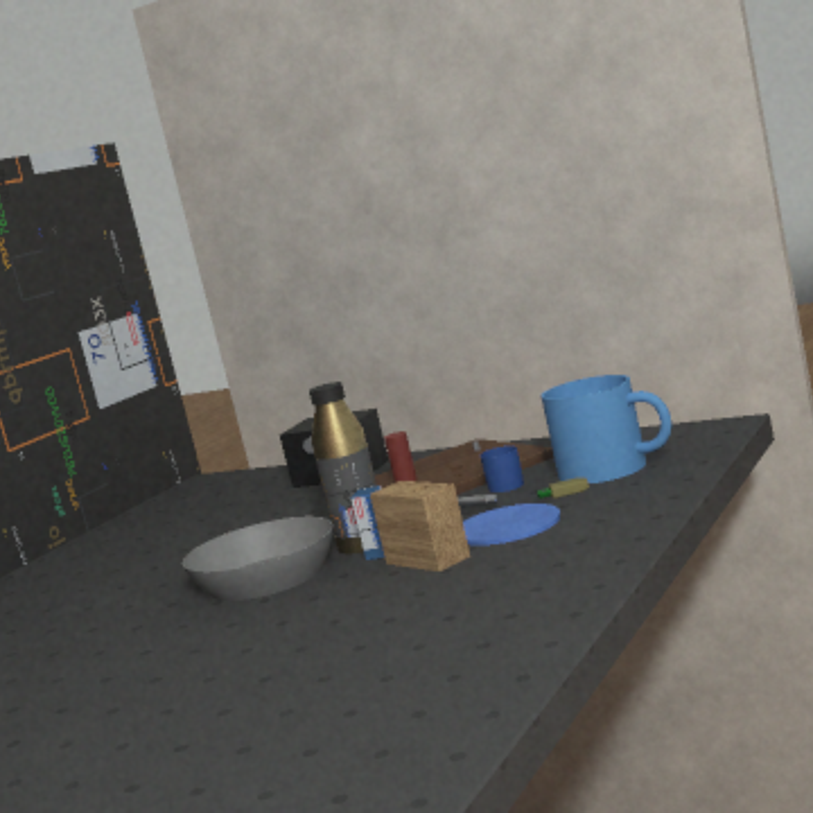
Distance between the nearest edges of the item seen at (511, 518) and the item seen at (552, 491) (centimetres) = 1.6
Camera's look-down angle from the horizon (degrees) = 10
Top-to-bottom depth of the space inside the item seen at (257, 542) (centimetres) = 3.0
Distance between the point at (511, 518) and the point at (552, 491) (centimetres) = 6.1
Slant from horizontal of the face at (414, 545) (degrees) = 90
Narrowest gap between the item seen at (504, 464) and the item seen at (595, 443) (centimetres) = 3.3
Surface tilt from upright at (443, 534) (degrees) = 1
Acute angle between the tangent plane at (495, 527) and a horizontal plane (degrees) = 1
